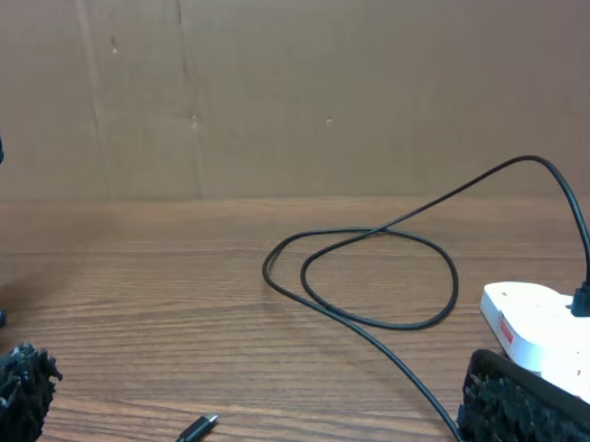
What's the depth to pixel (20, 89)?
Answer: Around 583mm.
Determine the distance from pixel (20, 89) to pixel (473, 111).
Answer: It's about 637mm.
Where along the depth axis is pixel (334, 398), counting from the camera?
Answer: Maybe 308mm.
Taking depth into account, what's the distance between pixel (84, 108) and pixel (589, 424)?
Answer: I'd say 661mm.
Let me check the distance from pixel (76, 428) to pixel (12, 421).
Answer: Approximately 250mm.
Guess how far pixel (12, 421) is from the lens.
Answer: 78mm from the camera.
